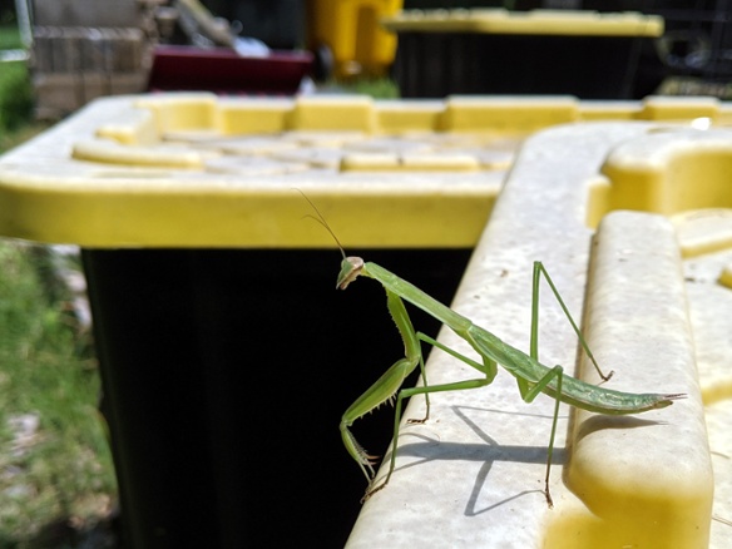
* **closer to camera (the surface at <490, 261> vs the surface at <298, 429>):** surface at <490, 261>
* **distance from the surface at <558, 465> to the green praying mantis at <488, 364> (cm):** 3
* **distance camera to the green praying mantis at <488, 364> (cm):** 29
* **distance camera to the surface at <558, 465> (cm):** 27
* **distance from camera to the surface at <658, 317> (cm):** 29
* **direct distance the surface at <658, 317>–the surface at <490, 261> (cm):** 4
